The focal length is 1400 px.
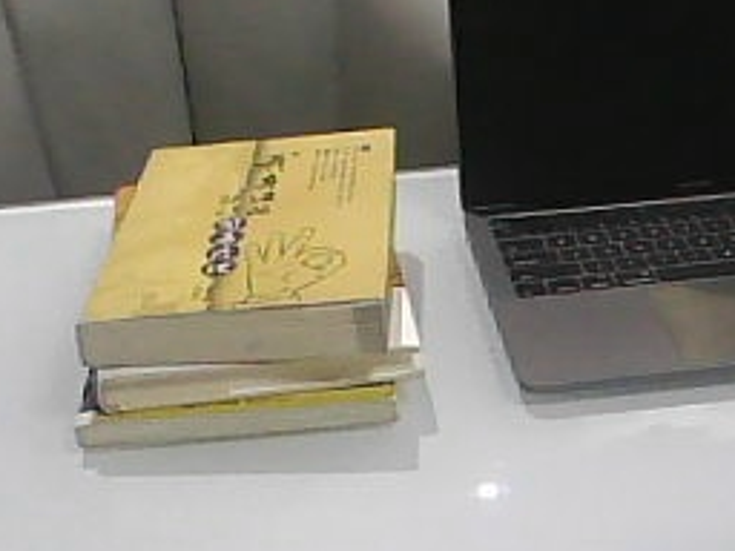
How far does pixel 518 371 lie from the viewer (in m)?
0.700

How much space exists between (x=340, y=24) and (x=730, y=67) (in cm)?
41.4

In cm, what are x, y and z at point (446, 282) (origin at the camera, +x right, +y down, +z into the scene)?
(4.6, 0.4, 81.1)

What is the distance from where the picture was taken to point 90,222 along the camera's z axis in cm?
91.3

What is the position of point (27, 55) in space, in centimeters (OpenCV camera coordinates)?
(-27.1, -17.4, 116.1)

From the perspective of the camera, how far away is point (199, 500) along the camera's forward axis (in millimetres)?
636

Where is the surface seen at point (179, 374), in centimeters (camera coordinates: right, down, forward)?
(-8.9, 4.7, 67.4)

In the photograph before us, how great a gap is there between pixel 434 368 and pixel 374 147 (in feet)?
0.509

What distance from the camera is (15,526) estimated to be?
630mm

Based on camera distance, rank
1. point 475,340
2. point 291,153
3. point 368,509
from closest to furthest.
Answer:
1. point 368,509
2. point 475,340
3. point 291,153

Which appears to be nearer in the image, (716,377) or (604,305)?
(716,377)

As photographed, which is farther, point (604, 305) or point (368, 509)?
point (604, 305)

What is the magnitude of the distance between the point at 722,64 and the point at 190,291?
370mm

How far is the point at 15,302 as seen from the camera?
0.820 metres

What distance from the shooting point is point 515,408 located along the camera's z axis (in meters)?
0.687

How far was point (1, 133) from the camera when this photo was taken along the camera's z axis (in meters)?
1.137

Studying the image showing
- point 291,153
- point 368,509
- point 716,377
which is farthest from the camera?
point 291,153

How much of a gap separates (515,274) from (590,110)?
0.421 feet

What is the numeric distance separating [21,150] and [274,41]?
0.223 m

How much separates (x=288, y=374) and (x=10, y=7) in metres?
0.591

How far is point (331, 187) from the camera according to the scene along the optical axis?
775 mm

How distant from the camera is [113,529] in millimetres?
622

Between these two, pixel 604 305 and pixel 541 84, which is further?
pixel 541 84
